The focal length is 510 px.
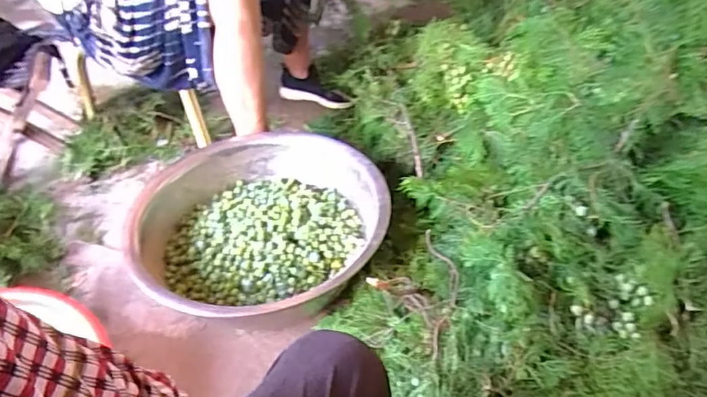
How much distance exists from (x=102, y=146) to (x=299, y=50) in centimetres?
52.9

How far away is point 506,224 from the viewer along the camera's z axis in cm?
85.2

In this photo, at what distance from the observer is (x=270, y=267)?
91.0 cm

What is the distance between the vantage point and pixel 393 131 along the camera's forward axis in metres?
1.155

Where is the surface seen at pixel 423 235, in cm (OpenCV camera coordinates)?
(12.7, 6.8, 92.8)

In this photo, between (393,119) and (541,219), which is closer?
(541,219)

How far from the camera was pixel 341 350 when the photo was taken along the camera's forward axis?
44.0 centimetres

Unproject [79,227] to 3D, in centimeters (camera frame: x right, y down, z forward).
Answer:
(-57.1, 6.1, 106.7)

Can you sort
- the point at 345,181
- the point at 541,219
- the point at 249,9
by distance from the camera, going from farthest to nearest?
the point at 345,181 > the point at 249,9 > the point at 541,219

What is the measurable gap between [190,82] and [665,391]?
37.67 inches

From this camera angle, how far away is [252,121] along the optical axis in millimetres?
1068

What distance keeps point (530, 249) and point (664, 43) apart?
425 millimetres

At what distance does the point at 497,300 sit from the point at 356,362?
0.418 metres

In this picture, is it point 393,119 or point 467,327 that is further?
point 393,119

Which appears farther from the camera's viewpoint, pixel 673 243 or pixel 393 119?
pixel 393 119

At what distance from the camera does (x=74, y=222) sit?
3.525 ft

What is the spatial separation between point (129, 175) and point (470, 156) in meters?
0.770

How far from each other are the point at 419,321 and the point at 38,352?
2.039ft

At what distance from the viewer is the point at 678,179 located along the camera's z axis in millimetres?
835

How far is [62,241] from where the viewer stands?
1012mm

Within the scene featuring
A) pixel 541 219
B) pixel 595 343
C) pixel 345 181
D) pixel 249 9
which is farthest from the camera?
pixel 345 181

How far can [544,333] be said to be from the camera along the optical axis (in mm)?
768

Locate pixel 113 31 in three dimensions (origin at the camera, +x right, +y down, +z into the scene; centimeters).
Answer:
(-44.7, -31.1, 95.2)
